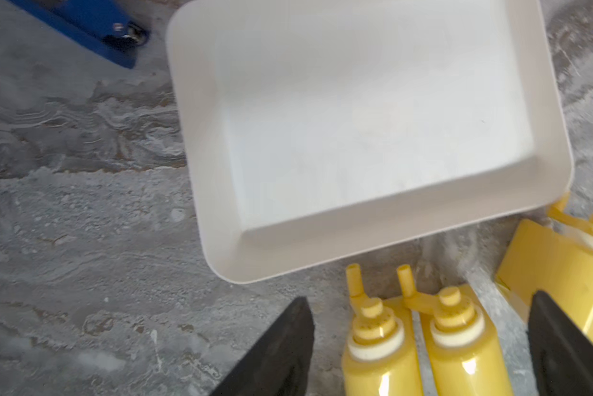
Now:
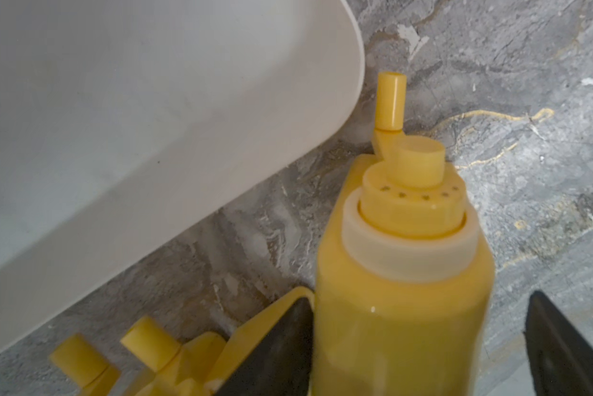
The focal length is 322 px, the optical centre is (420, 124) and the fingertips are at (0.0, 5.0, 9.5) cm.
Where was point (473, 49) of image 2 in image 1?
[586, 188]
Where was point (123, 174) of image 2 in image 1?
[409, 187]
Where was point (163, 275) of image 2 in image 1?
[393, 251]
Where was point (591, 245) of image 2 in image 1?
out of view
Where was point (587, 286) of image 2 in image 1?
out of view
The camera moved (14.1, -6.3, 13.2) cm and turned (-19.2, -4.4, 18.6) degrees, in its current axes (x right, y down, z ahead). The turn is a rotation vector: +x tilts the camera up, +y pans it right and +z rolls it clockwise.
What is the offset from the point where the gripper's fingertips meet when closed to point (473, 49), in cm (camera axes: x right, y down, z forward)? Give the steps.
Same point in image 1: (586, 188)
Lens distortion: small
Corrected for the turn = (586, 188) rotated by (19.2, 4.4, -18.6) degrees = (617, 17)
Disparity in x = 617 - 473 = 144 px
Pixels from centre = 617 - 420 = 197 px
Depth = (focal length * move right - pixels from centre * move ahead) / disparity = (322 * 14.1 - 197 * 13.2) / 144 = (4540.2 - 2600.4) / 144 = 1939.8 / 144 = 13.5 cm
Right of the camera: about 2.2 cm
Down from the camera: about -2.9 cm
Offset = (right, down, depth) - fingertips = (2.2, -2.9, 13.5) - (0.0, 5.0, 9.5) = (2.2, -7.9, 4.0) cm
Would closing now pinch that exact spot? no
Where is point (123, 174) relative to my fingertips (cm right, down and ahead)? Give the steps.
Same point in image 1: (409, 187)
Lens distortion: small
Corrected for the turn = (409, 187) rotated by (19.2, 4.4, -18.6) degrees = (437, 76)
Disparity in x = 437 - 123 = 314 px
Pixels from centre = 437 - 420 = 17 px
Depth = (focal length * move right - pixels from centre * move ahead) / disparity = (322 * 14.1 - 17 * 13.2) / 314 = (4540.2 - 224.4) / 314 = 4315.8 / 314 = 13.7 cm
Right of the camera: about -12.7 cm
Down from the camera: about 2.0 cm
Offset = (right, down, depth) - fingertips = (-12.7, 2.0, 13.7) - (0.0, 5.0, 9.5) = (-12.7, -3.0, 4.2) cm
Would closing now pinch that exact spot? no
